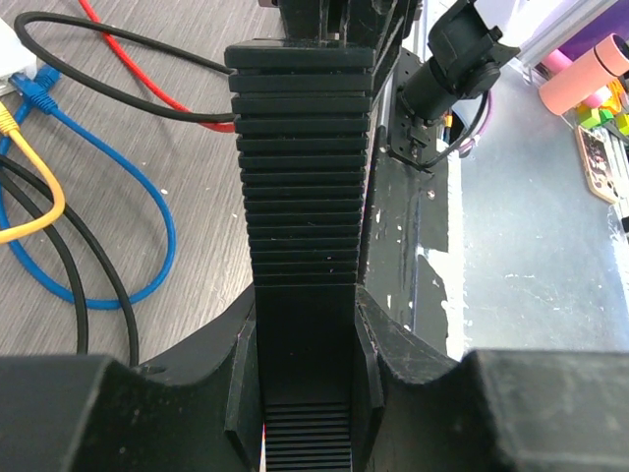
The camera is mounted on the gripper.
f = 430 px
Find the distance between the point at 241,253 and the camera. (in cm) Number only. 36
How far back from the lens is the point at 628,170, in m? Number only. 0.84
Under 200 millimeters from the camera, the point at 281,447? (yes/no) Yes.
